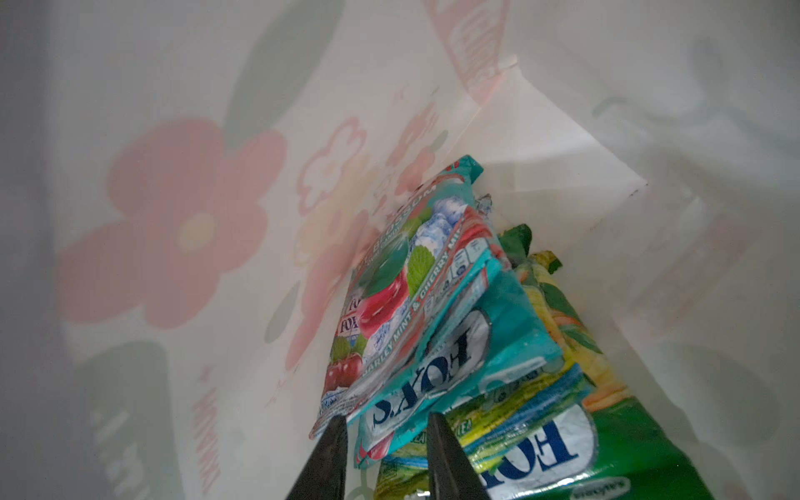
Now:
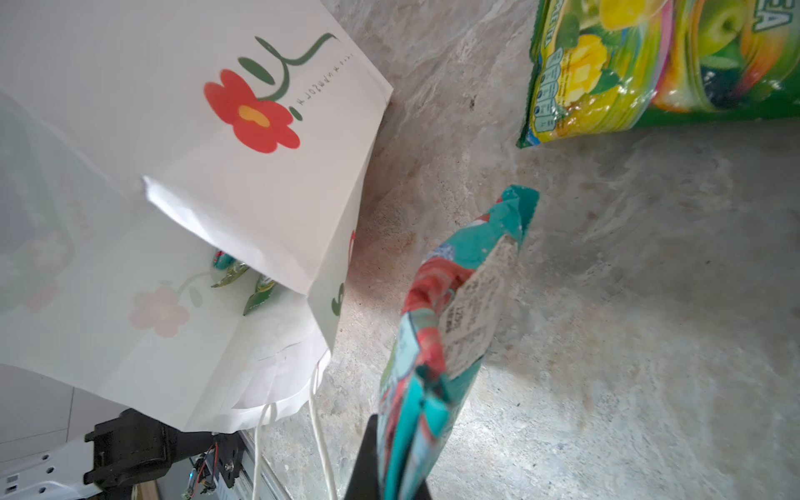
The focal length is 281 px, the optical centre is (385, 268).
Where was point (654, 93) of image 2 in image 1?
out of view
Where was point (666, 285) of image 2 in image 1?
out of view
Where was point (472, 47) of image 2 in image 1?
out of view
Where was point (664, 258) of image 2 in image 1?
out of view
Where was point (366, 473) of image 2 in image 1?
on the gripper
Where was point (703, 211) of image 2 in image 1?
out of view
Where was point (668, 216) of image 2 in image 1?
out of view
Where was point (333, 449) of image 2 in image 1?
out of view
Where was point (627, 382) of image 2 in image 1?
out of view
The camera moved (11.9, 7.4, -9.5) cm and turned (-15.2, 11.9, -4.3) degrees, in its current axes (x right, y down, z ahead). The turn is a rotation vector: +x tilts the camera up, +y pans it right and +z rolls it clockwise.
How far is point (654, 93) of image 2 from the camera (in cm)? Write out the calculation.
Same point in image 1: out of view, so can't triangulate
Estimated depth ≈ 13.6 cm
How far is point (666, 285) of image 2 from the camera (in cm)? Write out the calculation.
Same point in image 1: out of view, so can't triangulate
Estimated depth ≈ 14.6 cm
